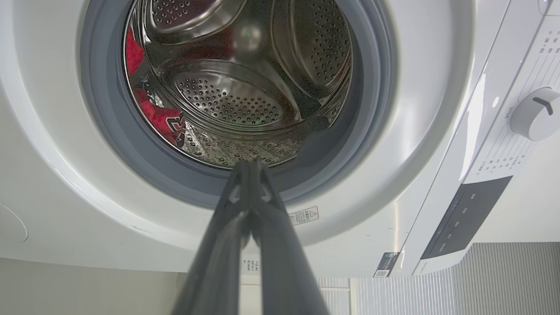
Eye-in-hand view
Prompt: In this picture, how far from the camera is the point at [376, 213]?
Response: 15.0 in

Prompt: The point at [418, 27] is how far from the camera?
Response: 10.6 in

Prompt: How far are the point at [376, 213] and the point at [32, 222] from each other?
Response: 20.2 in

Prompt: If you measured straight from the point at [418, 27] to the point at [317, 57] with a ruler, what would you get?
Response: 15.3 in

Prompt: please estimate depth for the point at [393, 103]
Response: 12.3 in

